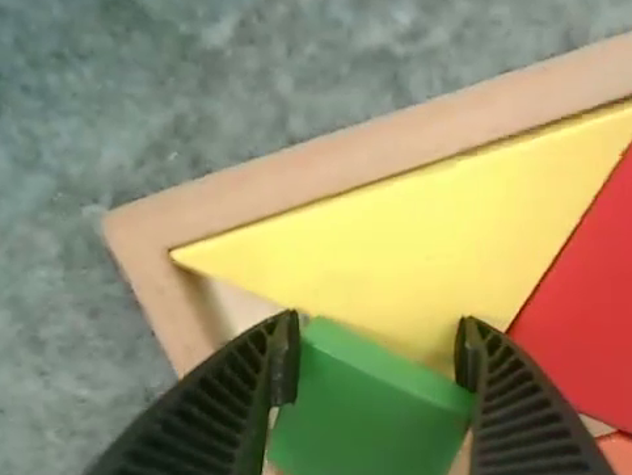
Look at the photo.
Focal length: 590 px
[request] What's the 3D distance the red triangle @ (x=627, y=306) to the point at (x=32, y=252)?
[reply] 12.3 centimeters
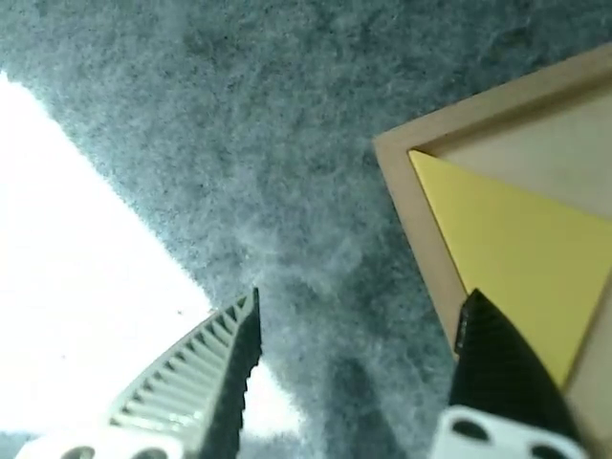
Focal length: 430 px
[request] What's the 3D distance the yellow triangle @ (x=507, y=248) to the point at (x=146, y=230)?
[reply] 13.6 centimeters
